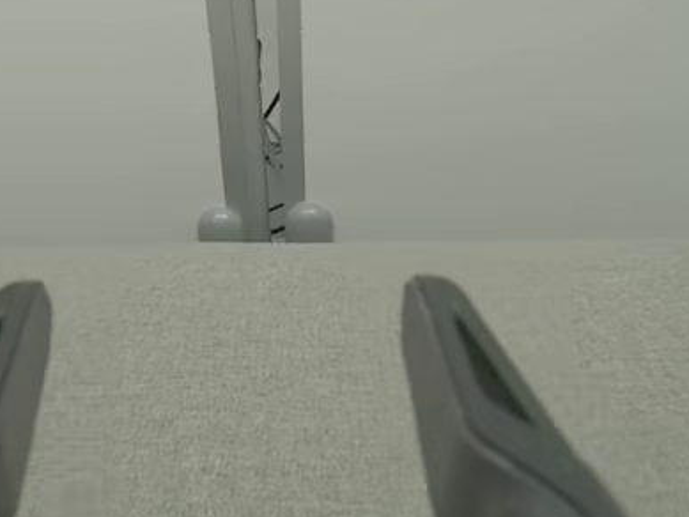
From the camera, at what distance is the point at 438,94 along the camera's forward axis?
680 mm

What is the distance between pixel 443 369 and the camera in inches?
3.66

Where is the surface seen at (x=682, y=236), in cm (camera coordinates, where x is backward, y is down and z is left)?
(-73.1, -1.8, -26.1)

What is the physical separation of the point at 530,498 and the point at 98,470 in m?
0.218

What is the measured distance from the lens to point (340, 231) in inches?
29.35

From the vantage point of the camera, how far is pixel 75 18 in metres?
0.636

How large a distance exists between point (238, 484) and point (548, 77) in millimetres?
485

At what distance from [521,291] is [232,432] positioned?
0.155 metres

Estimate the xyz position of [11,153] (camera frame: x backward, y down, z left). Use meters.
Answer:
(-0.689, -0.087, 0.275)

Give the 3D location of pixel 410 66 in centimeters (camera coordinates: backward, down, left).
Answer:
(-67.0, -14.5, -4.7)

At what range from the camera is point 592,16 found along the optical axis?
25.49 inches

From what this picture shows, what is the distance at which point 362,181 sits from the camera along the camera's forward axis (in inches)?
28.40

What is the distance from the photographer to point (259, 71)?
0.674 m

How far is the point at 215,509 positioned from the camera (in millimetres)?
259

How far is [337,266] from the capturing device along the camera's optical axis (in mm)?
412
